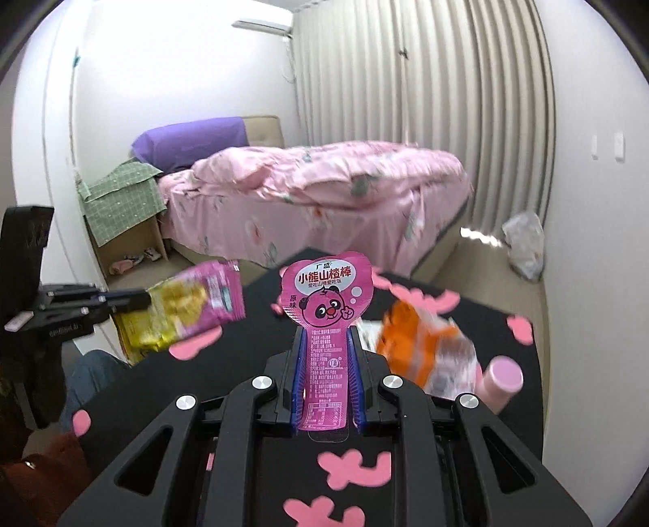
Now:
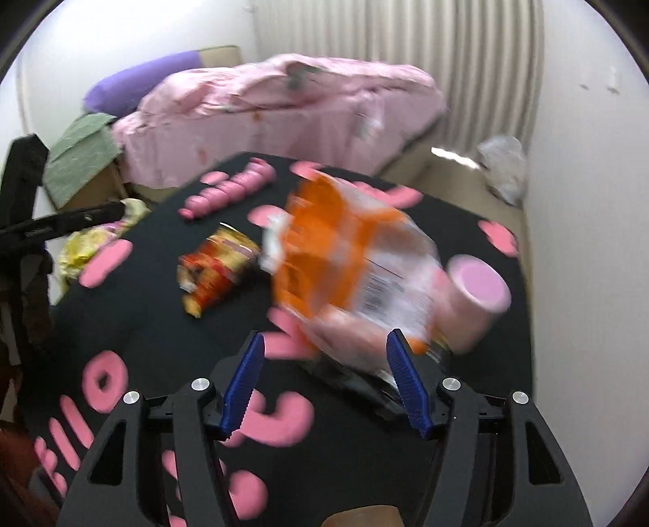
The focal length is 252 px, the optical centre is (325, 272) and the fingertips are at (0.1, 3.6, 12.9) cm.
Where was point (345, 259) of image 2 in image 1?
[420, 362]
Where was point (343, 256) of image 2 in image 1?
[419, 360]
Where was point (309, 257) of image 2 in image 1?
[396, 361]
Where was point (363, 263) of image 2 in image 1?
[431, 365]
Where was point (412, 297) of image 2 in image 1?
[460, 386]
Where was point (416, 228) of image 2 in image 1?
[465, 338]
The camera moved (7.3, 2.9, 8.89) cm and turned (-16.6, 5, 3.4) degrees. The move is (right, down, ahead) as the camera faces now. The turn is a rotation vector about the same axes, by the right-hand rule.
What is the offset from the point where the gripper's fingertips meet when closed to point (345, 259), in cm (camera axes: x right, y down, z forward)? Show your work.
Match in image 1: (420, 362)
Lens distortion: too large to triangulate
Depth by eye ≈ 19.7 cm
Right of the camera = (x - centre x) · depth / focal length = (345 - 325) · 19.7 / 252 = 1.6 cm
Down from the camera = (y - centre y) · depth / focal length = (259 - 272) · 19.7 / 252 = -1.0 cm
From the fingertips = (right, down, depth) - fingertips = (1.6, -1.0, 19.7) - (0.1, 3.6, 12.9) = (1.5, -4.6, 6.8) cm
If I closed now, would that point be between the fingertips? no
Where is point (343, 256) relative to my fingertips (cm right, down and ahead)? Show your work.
Match in image 1: (419, 360)
Lens distortion: too large to triangulate
Depth by eye ≈ 19.8 cm
Right of the camera = (x - centre x) · depth / focal length = (343 - 325) · 19.8 / 252 = 1.4 cm
Down from the camera = (y - centre y) · depth / focal length = (256 - 272) · 19.8 / 252 = -1.3 cm
From the fingertips = (right, down, depth) - fingertips = (1.4, -1.3, 19.8) - (0.1, 3.6, 12.9) = (1.3, -4.9, 6.9) cm
If I closed now, would that point be between the fingertips? no
